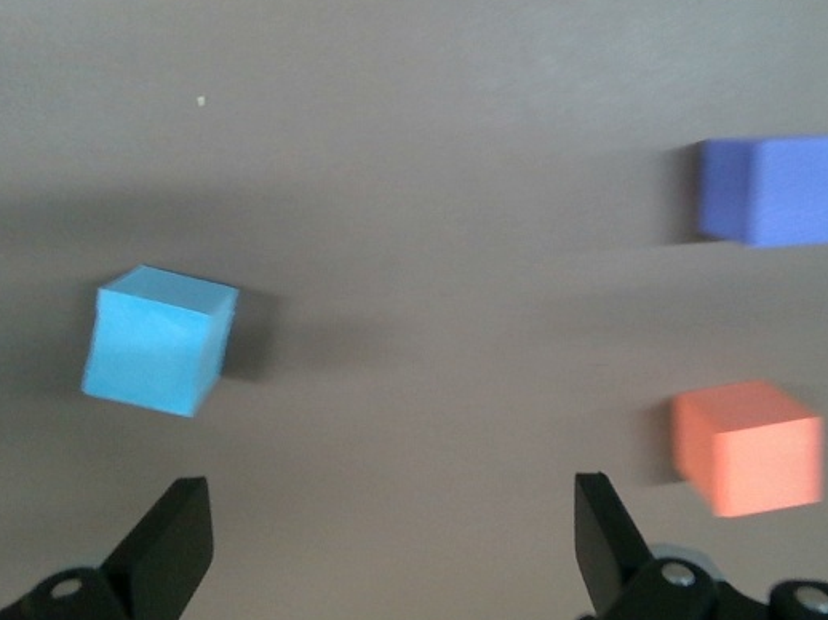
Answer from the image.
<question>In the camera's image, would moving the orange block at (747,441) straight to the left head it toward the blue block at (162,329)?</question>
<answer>Yes</answer>
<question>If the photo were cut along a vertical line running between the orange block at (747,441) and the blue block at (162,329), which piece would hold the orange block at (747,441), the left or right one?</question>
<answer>Right</answer>
